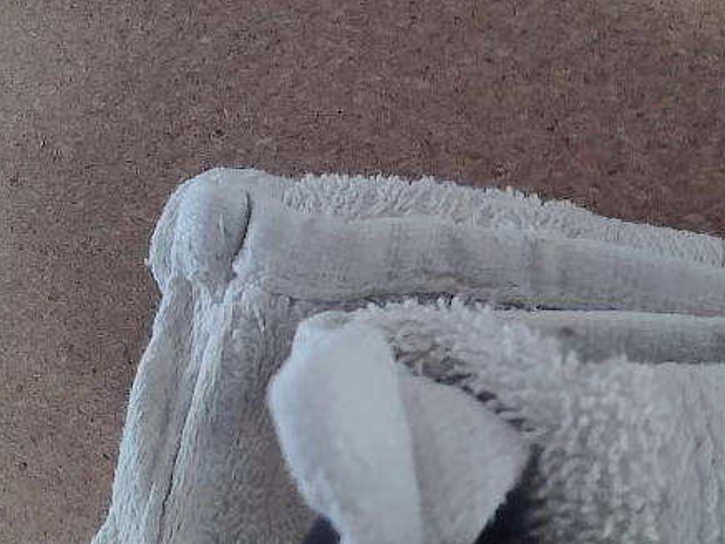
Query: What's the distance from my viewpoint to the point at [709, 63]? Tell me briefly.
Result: The point at [709, 63] is at a depth of 13.2 cm.
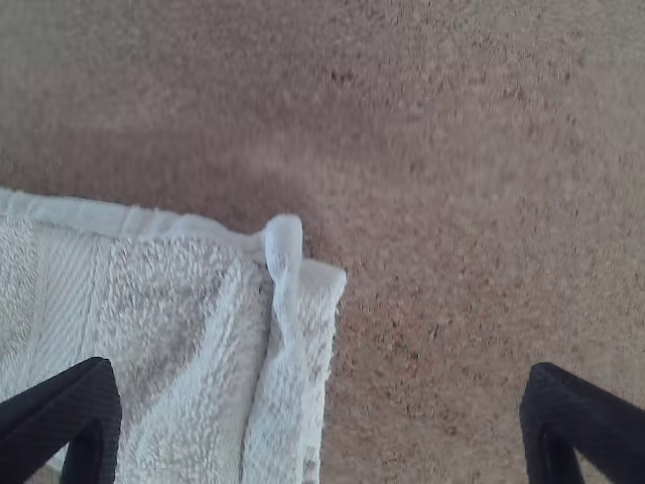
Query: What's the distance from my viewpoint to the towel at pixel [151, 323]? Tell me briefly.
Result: The towel at pixel [151, 323] is at a depth of 14.2 cm.
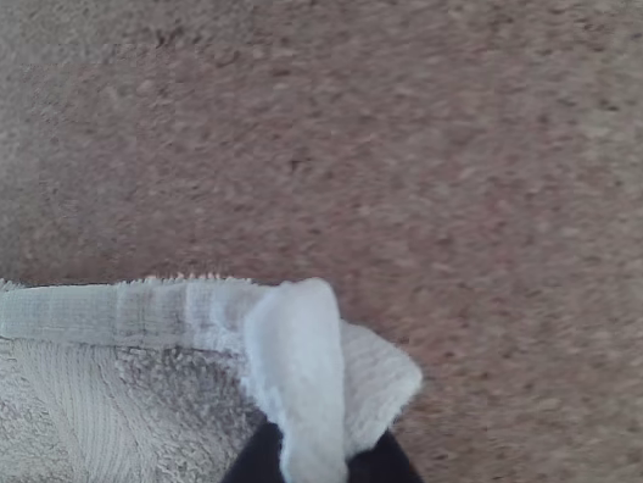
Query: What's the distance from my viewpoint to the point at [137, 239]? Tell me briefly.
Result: The point at [137, 239] is at a depth of 12.0 cm.
